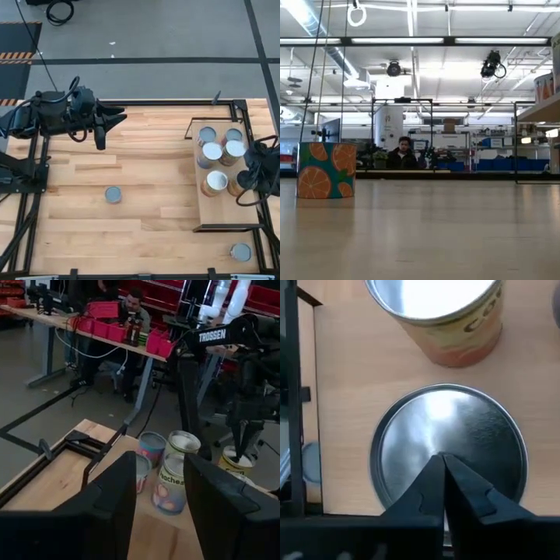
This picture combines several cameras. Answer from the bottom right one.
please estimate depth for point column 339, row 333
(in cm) 22.8
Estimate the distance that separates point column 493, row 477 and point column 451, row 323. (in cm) 7.2
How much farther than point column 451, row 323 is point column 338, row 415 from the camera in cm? 11.2
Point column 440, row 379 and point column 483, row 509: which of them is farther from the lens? point column 440, row 379
